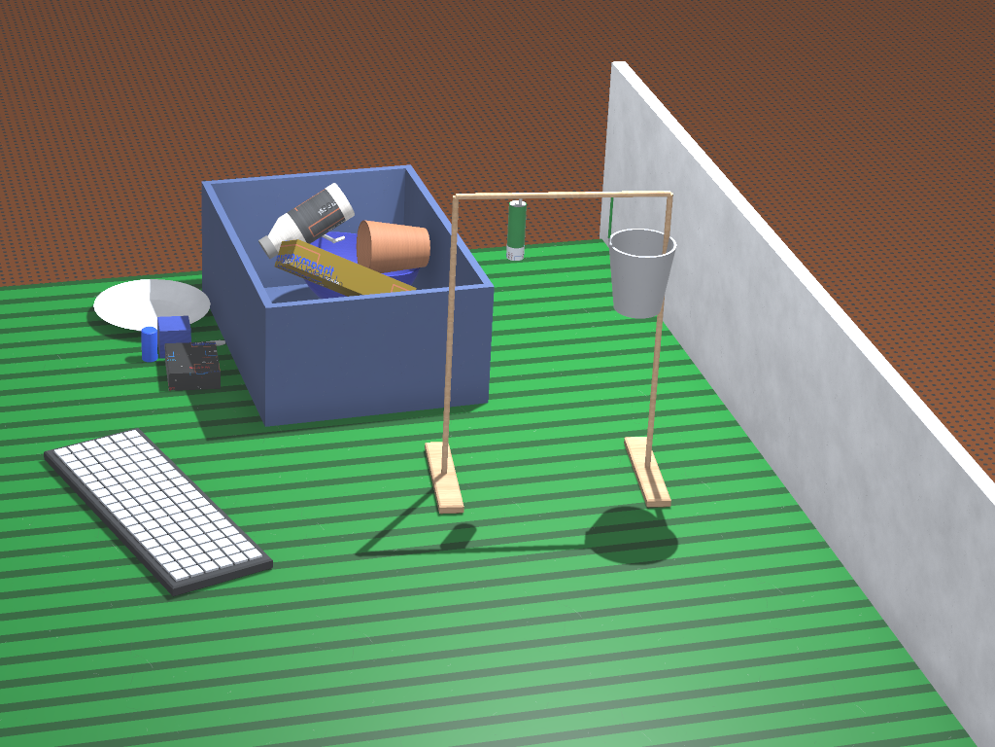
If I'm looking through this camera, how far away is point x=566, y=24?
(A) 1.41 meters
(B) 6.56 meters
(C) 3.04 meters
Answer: (B) 6.56 meters
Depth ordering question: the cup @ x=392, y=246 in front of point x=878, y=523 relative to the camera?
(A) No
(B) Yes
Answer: (A) No
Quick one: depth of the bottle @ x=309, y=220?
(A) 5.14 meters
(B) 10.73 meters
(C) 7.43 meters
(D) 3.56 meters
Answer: (D) 3.56 meters
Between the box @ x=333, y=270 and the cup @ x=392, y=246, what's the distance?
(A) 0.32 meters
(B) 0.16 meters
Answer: (B) 0.16 meters
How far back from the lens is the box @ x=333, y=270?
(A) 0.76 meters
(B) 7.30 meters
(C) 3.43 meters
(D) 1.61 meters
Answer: (C) 3.43 meters
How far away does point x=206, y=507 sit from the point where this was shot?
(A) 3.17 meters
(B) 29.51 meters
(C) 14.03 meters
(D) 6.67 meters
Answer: (A) 3.17 meters
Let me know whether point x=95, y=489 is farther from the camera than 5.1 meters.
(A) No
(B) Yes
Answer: (A) No
